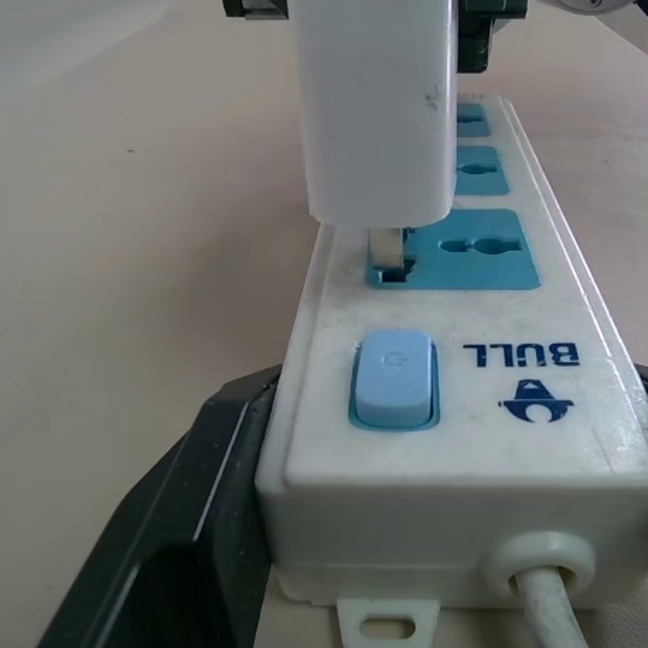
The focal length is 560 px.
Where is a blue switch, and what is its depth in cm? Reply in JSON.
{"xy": [394, 396], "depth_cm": 7.9}
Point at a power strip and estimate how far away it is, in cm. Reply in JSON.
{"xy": [545, 466], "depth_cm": 7.4}
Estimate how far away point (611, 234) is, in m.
0.195
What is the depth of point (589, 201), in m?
0.215
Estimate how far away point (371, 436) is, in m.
0.078
